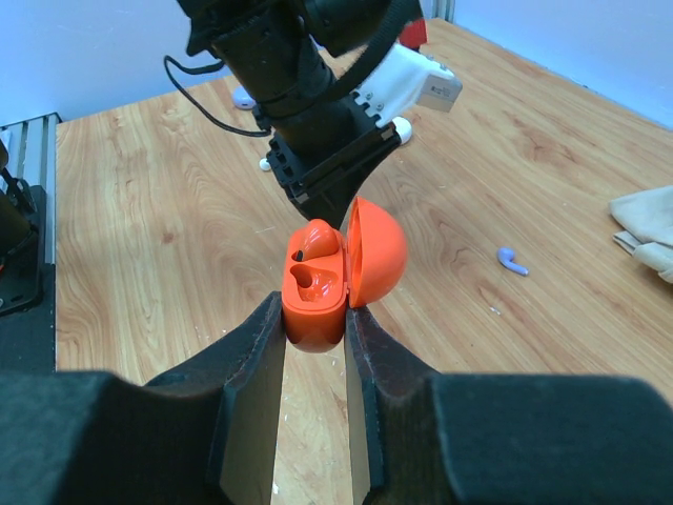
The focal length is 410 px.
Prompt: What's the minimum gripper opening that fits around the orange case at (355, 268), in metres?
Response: 0.046 metres wide.

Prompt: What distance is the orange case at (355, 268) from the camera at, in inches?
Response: 4.9 inches.

